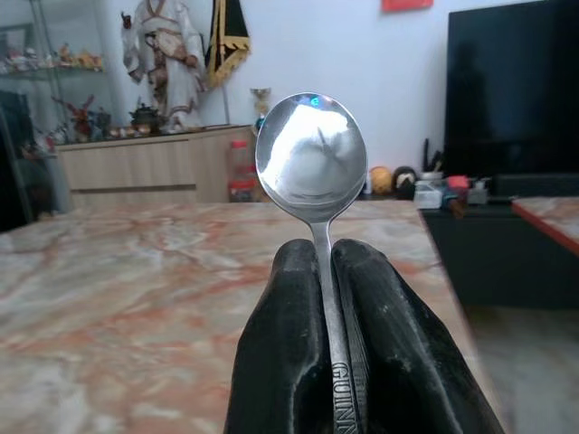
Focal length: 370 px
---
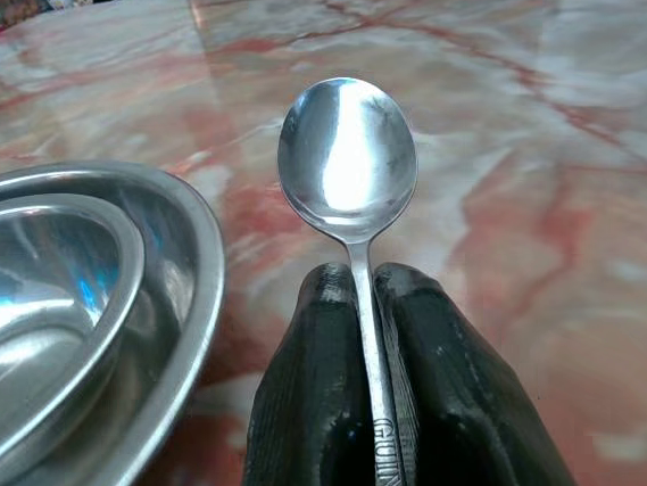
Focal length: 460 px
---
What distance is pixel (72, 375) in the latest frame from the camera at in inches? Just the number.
4.2

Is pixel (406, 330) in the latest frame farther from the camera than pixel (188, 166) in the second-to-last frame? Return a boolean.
false

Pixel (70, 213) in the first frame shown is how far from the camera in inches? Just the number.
36.9

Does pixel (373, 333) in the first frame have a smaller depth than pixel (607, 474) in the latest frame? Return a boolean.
true

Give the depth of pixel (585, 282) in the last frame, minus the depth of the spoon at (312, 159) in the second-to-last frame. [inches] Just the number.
1.5

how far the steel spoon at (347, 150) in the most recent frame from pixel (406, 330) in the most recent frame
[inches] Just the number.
2.6

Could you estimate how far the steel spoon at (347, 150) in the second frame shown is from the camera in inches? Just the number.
5.0

